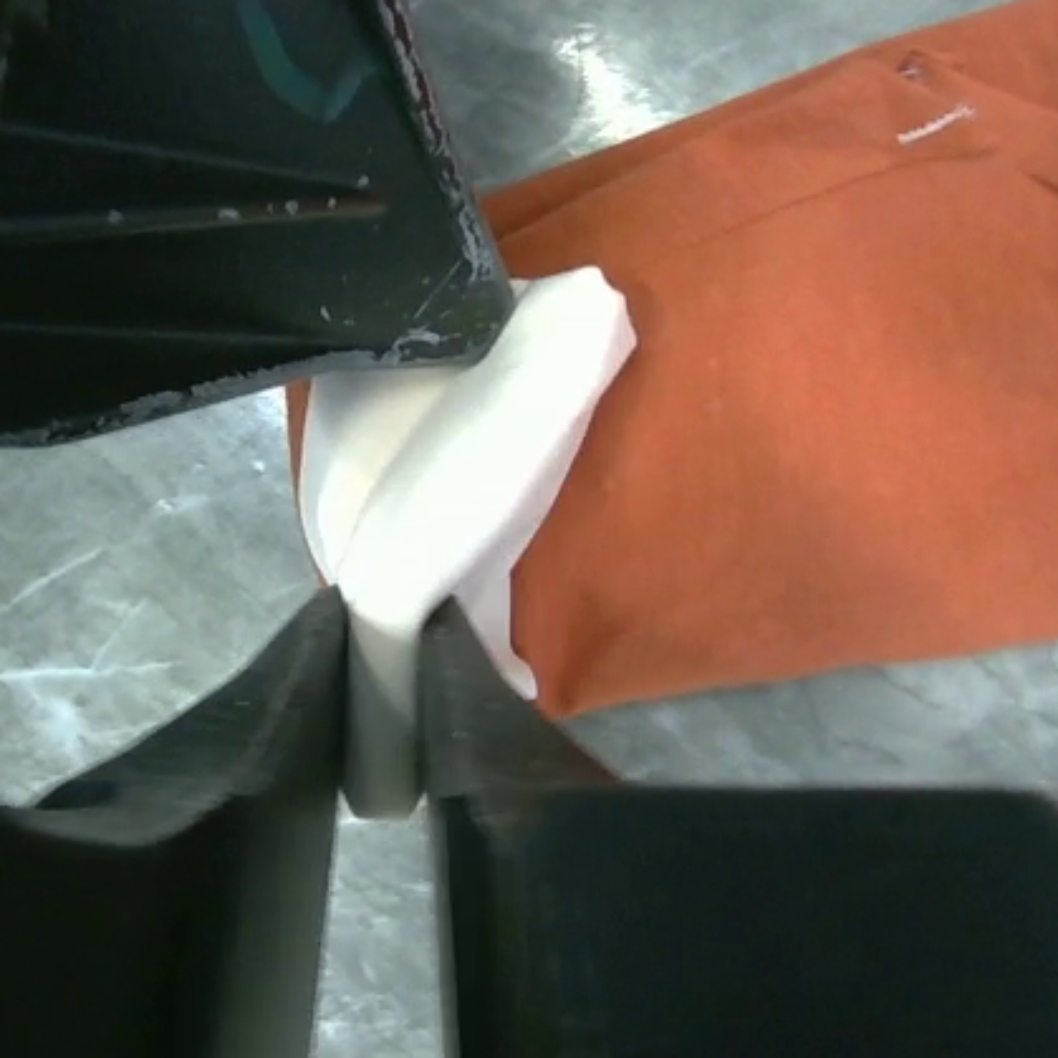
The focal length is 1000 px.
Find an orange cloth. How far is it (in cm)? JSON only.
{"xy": [900, 427], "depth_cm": 14.4}
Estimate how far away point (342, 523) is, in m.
0.147
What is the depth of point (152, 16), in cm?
8.4
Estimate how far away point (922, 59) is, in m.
0.138
